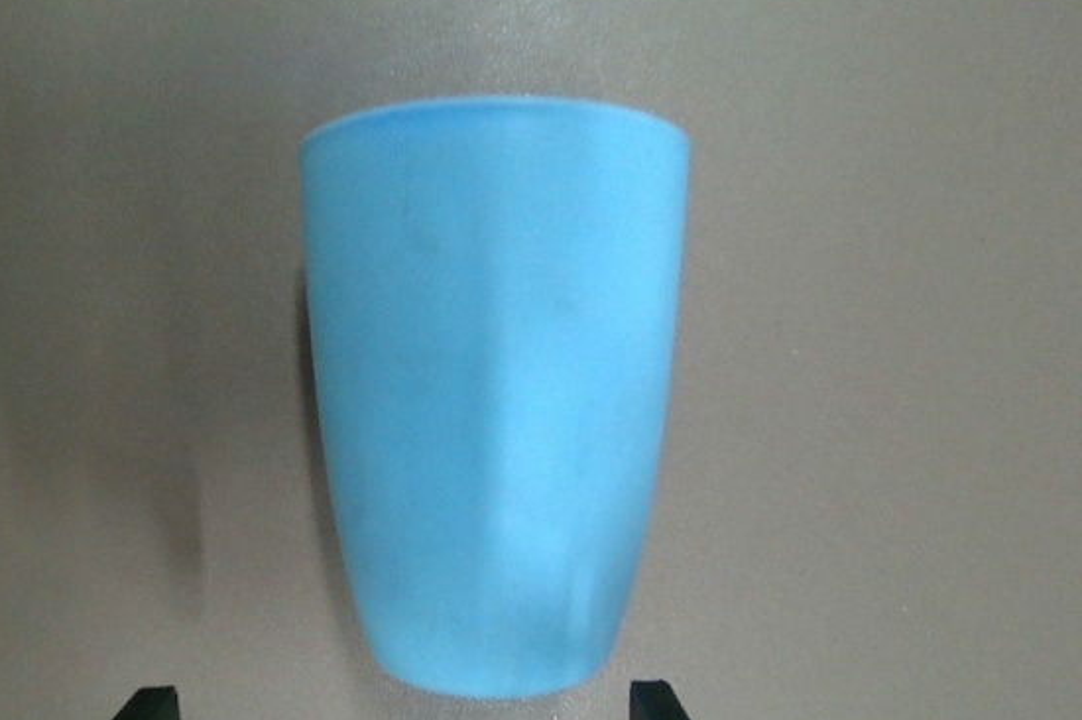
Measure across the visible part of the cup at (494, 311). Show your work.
Physical size ≈ 10.9 cm
Edges: (494, 97), (494, 697)
Size in the image = 697 - 97 = 600 px
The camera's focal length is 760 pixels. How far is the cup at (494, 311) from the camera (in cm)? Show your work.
Distance from the camera = focal length × physical size / size in the image = 760 × 10.9 / 600 = 13.8 cm
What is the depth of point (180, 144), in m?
0.190
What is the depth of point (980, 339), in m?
0.203
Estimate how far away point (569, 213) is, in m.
0.130
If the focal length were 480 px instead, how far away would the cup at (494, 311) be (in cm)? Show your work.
Distance from the camera = focal length × physical size / size in the image = 480 × 10.9 / 600 = 8.7 cm
